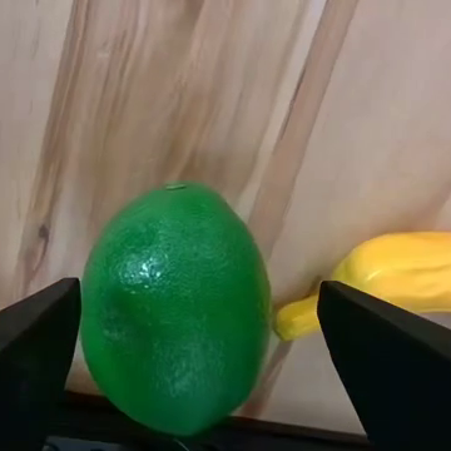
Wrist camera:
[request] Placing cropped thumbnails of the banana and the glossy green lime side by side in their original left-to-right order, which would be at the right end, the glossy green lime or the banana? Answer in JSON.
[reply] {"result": "the banana"}
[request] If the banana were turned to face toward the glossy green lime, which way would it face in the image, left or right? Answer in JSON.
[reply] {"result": "left"}
